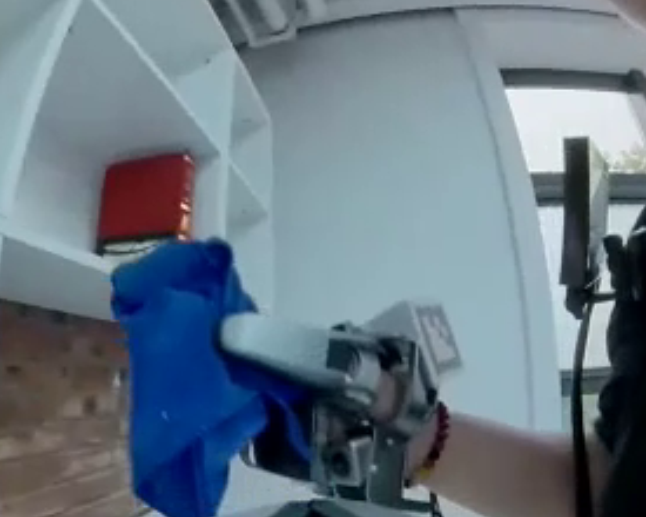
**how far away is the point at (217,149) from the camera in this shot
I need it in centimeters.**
approximately 70 centimeters

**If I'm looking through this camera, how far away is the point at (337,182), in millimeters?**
approximately 1373 millimeters

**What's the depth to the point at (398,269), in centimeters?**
approximately 122 centimeters

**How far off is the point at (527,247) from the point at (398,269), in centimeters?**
approximately 46 centimeters

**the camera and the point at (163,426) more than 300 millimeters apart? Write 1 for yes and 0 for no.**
0

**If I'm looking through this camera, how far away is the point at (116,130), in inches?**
approximately 23 inches

